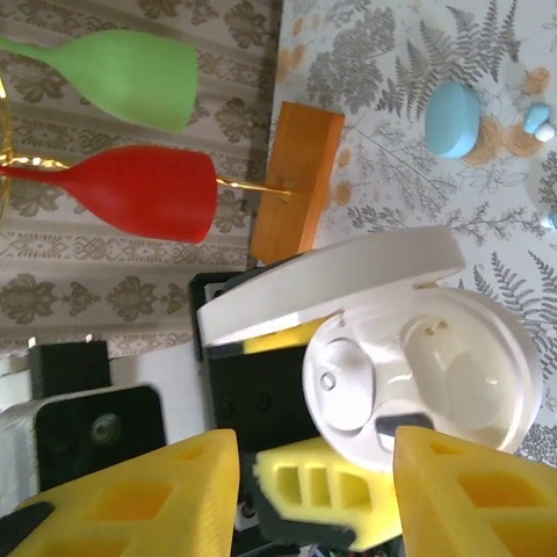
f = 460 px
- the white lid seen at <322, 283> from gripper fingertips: 4.1 cm
